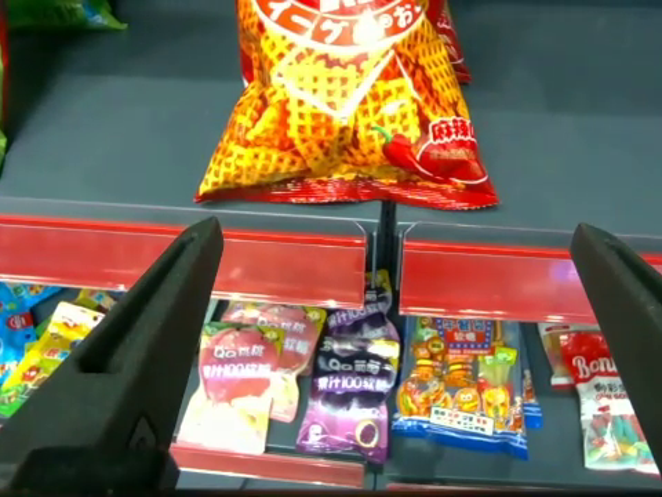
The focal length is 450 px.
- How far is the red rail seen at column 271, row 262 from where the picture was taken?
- Looks like 238 mm.
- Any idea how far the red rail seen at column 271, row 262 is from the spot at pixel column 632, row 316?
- I get 174 mm.
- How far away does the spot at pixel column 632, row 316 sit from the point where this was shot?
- It's 92 mm away.
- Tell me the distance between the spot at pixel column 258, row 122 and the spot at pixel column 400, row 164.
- 69 mm or so.
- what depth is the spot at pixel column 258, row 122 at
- 210 mm, roughly.
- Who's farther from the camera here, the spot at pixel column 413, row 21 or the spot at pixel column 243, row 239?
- Farther: the spot at pixel column 243, row 239
